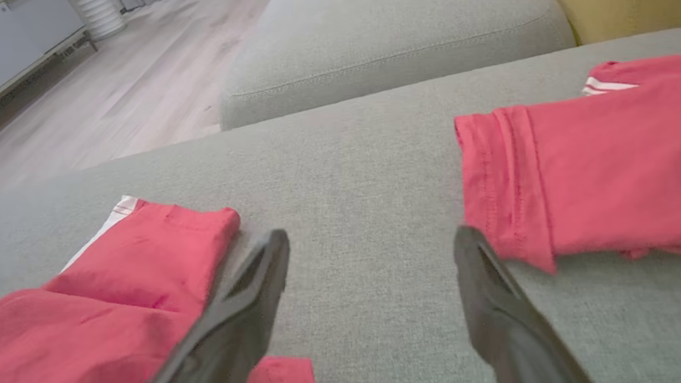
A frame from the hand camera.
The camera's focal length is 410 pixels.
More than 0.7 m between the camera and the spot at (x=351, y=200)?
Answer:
no
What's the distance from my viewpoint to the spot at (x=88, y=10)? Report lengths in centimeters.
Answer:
306.5
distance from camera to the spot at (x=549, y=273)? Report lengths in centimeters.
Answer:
20.6
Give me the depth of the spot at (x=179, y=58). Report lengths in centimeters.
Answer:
216.9
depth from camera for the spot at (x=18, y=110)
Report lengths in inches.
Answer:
93.8
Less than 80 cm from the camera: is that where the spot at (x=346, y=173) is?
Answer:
yes
